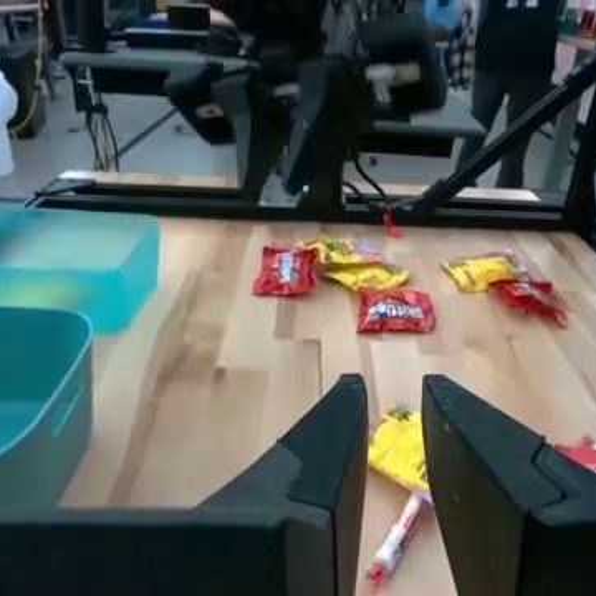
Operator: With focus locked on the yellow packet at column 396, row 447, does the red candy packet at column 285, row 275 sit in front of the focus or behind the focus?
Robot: behind the focus
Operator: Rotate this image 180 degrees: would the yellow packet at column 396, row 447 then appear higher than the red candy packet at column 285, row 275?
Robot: yes
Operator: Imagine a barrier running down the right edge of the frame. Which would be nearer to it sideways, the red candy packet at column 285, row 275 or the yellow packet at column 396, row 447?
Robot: the yellow packet
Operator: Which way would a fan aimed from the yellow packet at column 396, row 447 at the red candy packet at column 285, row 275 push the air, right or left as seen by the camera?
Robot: left
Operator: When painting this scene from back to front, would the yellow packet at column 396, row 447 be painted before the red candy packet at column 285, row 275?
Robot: no
